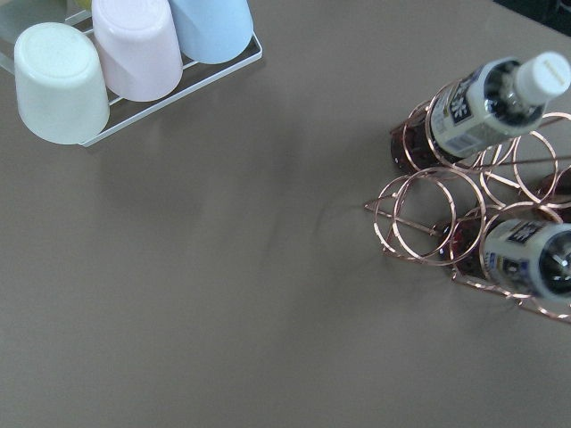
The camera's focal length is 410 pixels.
camera-to-pixel [468, 97] distance (inches): 13
camera-to-pixel [279, 331] distance (inches): 17
camera-to-pixel [413, 243] distance (inches): 18
camera-to-pixel [432, 212] distance (inches): 18
